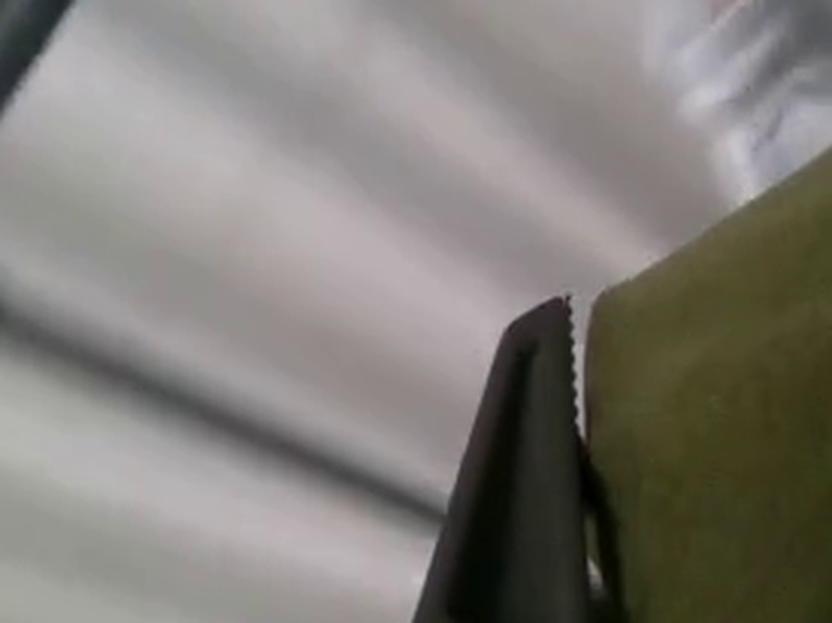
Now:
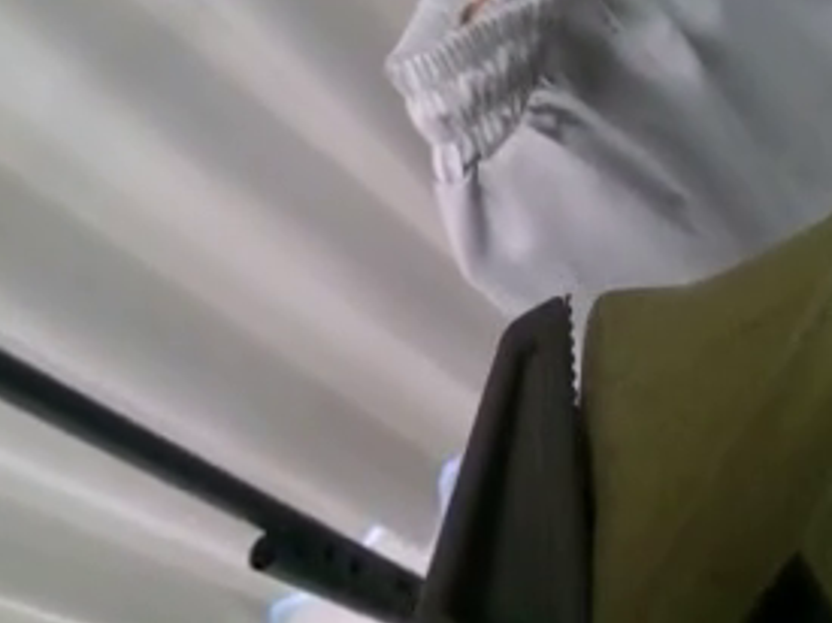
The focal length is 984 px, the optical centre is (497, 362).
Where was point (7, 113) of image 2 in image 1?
[198, 180]
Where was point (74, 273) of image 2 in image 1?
[267, 323]
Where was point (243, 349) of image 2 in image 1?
[427, 380]
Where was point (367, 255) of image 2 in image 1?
[538, 277]
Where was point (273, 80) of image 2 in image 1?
[436, 117]
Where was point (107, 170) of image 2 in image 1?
[290, 223]
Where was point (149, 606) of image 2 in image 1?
out of view
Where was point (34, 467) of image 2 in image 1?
[245, 509]
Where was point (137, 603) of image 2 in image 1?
out of view
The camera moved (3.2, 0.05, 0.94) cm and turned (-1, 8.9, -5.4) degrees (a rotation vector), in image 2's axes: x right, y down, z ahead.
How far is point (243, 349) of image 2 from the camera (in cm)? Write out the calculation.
Same point in image 1: (427, 380)
Lens distortion: small
Without the rotation = (427, 380) rotated by (1, -8.9, 5.4) degrees = (270, 349)
Shift in x = 270 - 243 = 27 px
Pixels from centre = 270 - 497 = -227 px
Depth = (focal length × move right - pixels from centre × move ahead) / shift = (984 × 3.2 - (-227) × 0.94) / 27 = (3148.8 - (-213.38)) / 27 = 3362.18 / 27 = 124.5 cm
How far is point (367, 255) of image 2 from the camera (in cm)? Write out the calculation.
Same point in image 1: (538, 277)
Lens distortion: small
Without the rotation = (538, 277) rotated by (1, -8.9, 5.4) degrees = (394, 256)
Shift in x = 394 - 367 = 27 px
Pixels from centre = 394 - 497 = -103 px
Depth = (focal length × move right - pixels from centre × move ahead) / shift = (984 × 3.2 - (-103) × 0.94) / 27 = (3148.8 - (-96.82)) / 27 = 3245.62 / 27 = 120.2 cm
